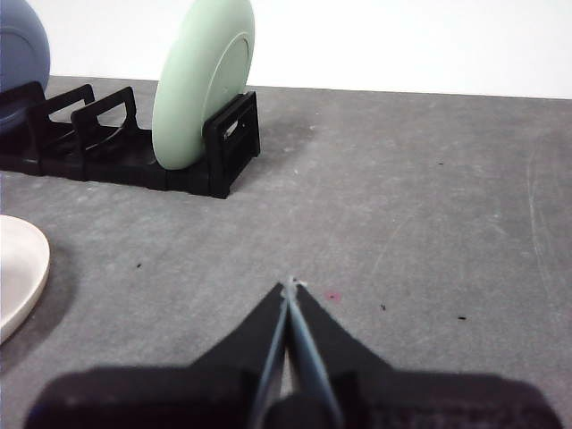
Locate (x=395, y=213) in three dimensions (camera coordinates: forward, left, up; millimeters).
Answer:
(386, -98, 0)

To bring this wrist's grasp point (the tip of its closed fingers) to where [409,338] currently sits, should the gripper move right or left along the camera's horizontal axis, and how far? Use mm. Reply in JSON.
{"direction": "right", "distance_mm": 76}

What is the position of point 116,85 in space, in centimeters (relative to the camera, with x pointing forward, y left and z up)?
(77.4, 33.7, 24.5)

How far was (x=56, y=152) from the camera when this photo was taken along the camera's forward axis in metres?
0.47

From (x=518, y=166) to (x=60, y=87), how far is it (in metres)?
0.79

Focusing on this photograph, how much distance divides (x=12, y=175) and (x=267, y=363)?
506 mm

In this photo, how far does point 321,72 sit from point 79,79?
1.609 ft

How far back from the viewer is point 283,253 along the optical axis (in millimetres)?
339

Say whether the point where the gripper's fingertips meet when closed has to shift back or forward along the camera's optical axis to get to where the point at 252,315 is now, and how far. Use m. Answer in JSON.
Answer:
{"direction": "back", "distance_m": 0.032}

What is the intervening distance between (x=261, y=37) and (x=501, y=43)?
0.39 m

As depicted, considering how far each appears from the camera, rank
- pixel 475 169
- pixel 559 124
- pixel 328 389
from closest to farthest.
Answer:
pixel 328 389, pixel 475 169, pixel 559 124

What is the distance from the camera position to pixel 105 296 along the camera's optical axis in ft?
0.99

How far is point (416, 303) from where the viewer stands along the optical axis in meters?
0.29

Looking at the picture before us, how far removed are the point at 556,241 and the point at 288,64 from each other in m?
0.53

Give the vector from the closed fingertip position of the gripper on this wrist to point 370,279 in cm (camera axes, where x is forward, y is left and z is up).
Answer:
(17.5, -5.9, -2.5)

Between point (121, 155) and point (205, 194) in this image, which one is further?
point (121, 155)

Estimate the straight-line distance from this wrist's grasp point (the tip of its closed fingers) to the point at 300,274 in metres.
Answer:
0.18

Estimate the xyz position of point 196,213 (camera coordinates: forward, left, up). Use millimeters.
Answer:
(394, 95, 0)

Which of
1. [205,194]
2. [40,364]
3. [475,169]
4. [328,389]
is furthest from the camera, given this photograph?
[475,169]

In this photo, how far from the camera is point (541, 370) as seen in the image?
0.787ft

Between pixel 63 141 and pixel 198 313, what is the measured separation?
33.4cm

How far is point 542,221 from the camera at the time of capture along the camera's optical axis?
36.6cm

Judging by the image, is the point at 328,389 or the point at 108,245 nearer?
the point at 328,389

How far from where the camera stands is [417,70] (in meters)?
0.68

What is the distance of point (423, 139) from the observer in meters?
0.53

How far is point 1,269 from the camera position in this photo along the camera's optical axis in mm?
322

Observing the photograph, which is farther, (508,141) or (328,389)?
(508,141)
